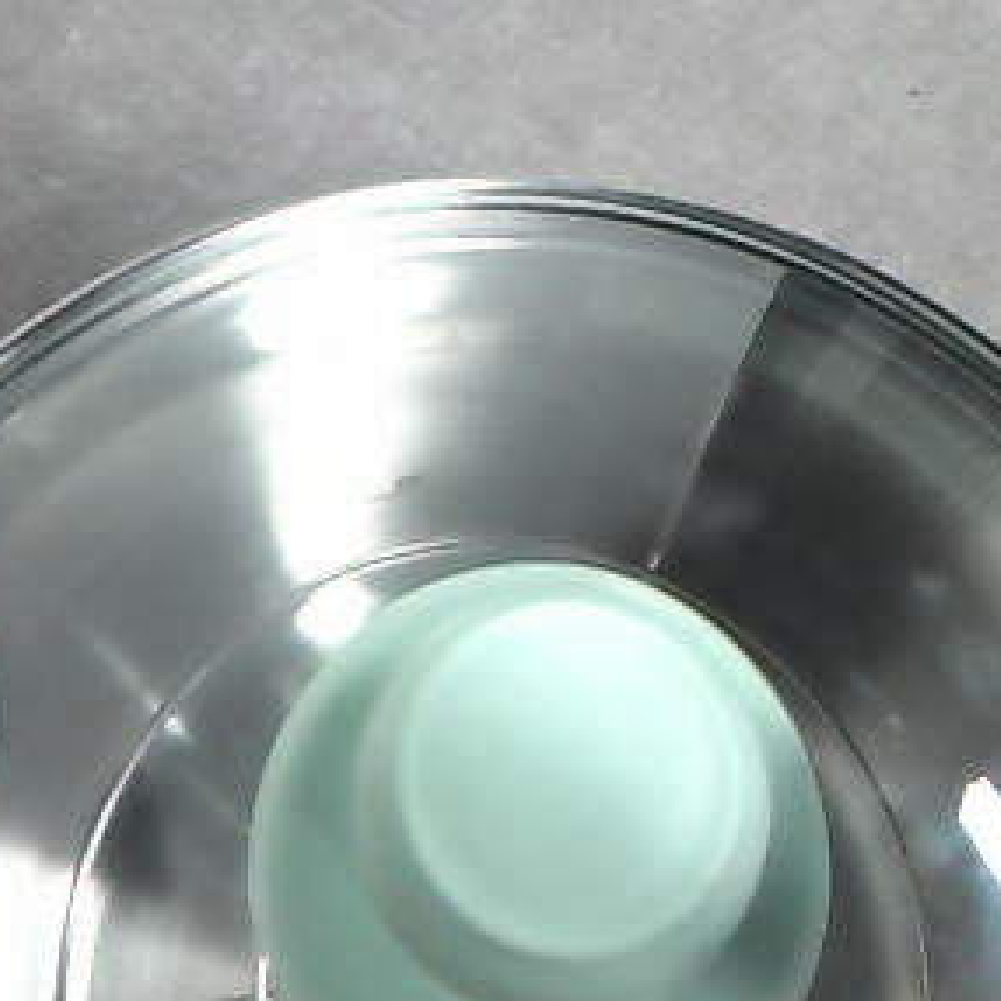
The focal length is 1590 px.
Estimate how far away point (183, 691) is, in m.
0.210
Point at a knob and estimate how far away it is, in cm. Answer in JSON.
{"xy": [547, 785], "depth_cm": 11.4}
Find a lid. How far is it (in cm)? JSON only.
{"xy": [449, 495], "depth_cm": 20.9}
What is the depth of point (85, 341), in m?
0.173
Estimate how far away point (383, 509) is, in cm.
20.8
